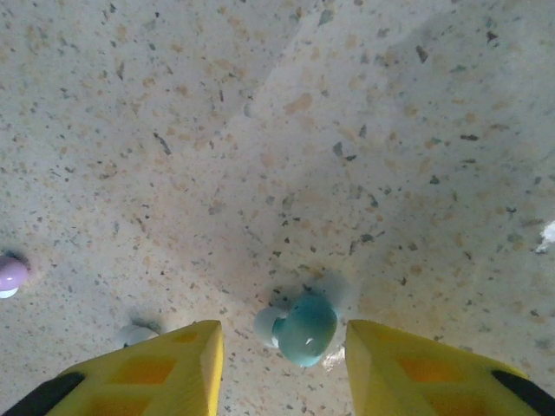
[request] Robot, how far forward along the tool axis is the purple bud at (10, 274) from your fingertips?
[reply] 5.4 centimeters
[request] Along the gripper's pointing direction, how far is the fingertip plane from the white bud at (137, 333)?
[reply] 3.3 centimeters
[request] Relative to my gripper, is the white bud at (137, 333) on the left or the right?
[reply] left
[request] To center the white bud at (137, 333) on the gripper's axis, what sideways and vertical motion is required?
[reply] 5.9 centimeters left; 3.3 centimeters down
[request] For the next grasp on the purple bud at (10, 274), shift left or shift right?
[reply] left
